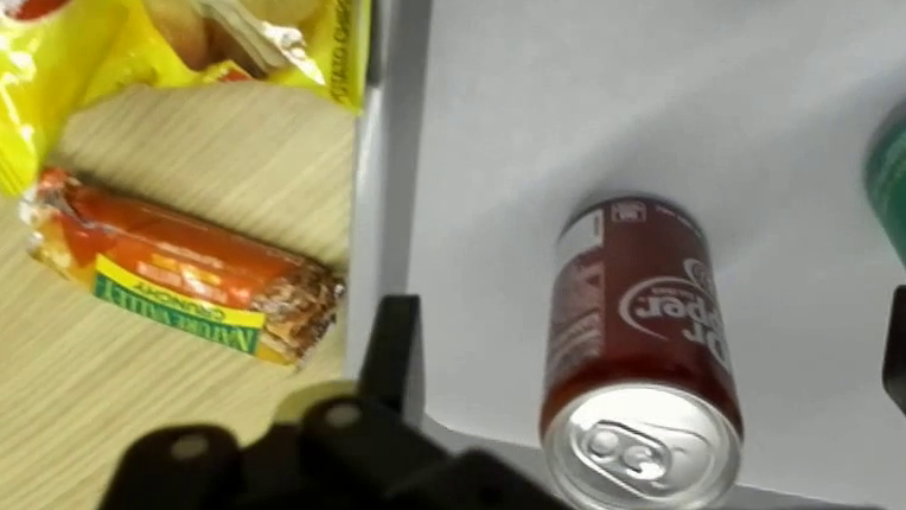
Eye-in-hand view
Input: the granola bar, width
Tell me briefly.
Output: Something like 0.044 meters.
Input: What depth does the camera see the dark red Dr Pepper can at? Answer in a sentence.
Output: It's 0.247 meters away.
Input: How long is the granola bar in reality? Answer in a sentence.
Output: I'd guess 0.124 meters.
